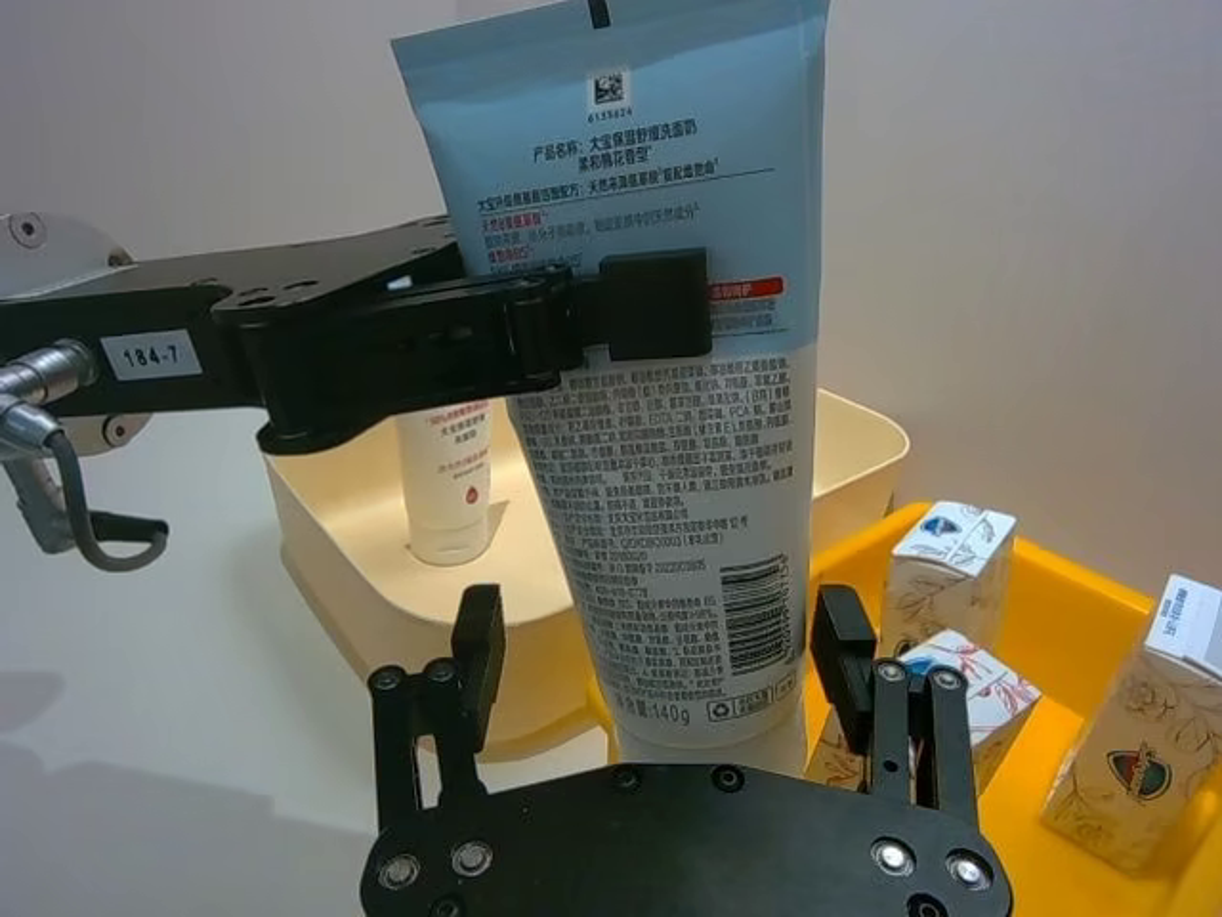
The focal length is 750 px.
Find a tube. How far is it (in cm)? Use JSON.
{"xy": [443, 444], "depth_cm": 41.3}
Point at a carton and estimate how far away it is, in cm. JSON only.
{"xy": [1142, 759], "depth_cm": 26.9}
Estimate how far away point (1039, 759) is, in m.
0.337
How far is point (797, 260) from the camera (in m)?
0.125
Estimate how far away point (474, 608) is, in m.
0.162
